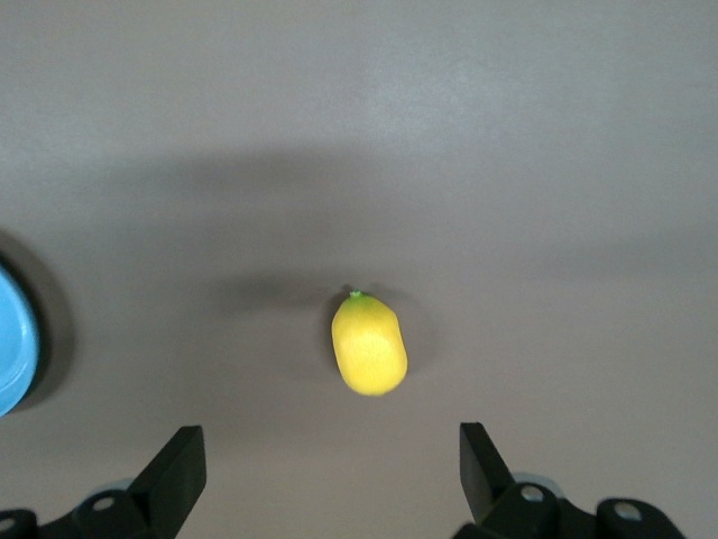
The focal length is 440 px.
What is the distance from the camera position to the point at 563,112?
13.46 inches

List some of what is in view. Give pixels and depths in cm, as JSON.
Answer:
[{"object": "lemon", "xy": [370, 347], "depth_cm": 34.5}]

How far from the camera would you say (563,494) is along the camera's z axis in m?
0.457

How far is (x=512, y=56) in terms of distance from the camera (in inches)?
12.97

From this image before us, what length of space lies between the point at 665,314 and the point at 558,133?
0.658ft

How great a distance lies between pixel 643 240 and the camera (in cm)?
37.4

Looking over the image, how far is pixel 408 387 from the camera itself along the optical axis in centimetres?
41.6

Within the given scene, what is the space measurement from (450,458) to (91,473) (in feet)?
1.210

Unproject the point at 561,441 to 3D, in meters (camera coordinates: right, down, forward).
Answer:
(0.203, 0.173, 0.437)

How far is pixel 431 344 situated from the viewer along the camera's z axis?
1.320 feet

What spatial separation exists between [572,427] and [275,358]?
11.91 inches

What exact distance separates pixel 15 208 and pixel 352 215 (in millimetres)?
282

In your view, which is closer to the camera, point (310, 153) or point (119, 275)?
point (310, 153)

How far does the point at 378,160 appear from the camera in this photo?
352 mm

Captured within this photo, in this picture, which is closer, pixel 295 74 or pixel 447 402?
pixel 295 74

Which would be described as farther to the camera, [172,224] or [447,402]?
[447,402]

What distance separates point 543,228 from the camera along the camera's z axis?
1.215 feet

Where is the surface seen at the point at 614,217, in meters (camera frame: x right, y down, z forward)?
(0.216, -0.046, 0.368)
